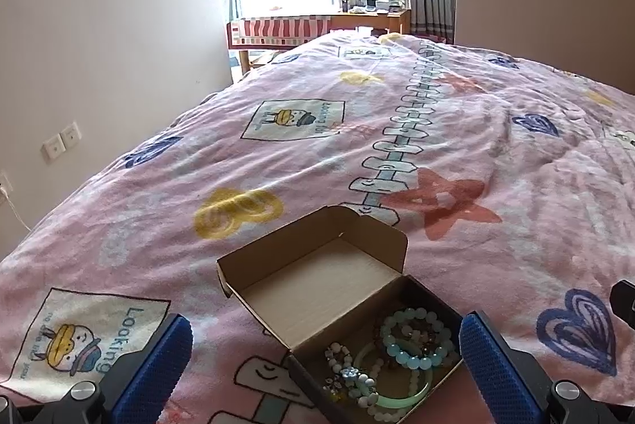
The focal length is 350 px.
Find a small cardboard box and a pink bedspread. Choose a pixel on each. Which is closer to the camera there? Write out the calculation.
Small cardboard box: pixel (324, 280), depth ≈ 35.2 cm
Pink bedspread: pixel (532, 184), depth ≈ 51.3 cm
Comparison: 35.2 < 51.3
Answer: small cardboard box
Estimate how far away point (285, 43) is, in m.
1.963
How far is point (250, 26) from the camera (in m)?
1.972
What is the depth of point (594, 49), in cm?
128.4
